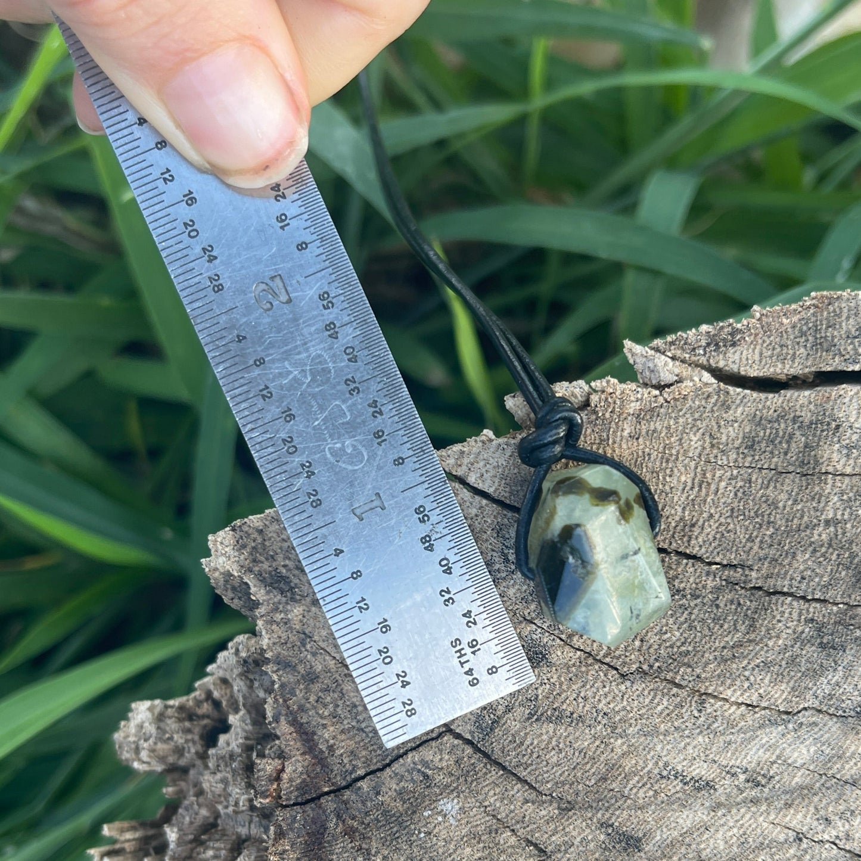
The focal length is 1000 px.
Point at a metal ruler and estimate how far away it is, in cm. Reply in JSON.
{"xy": [329, 431], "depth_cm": 11.6}
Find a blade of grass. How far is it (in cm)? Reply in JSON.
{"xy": [602, 242], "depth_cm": 14.6}
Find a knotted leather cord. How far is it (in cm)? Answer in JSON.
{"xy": [518, 364], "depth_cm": 11.7}
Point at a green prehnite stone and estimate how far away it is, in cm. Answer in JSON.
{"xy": [597, 555], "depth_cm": 10.8}
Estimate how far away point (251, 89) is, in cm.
10.6
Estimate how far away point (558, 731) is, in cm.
11.0
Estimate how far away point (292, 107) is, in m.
0.109
